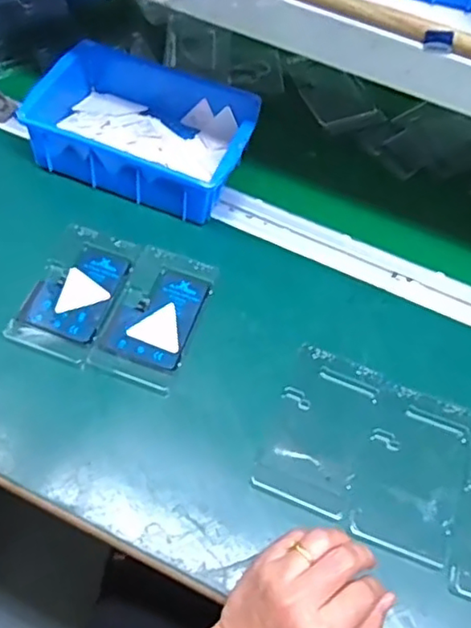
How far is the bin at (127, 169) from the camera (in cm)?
61.4
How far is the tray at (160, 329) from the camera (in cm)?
53.7
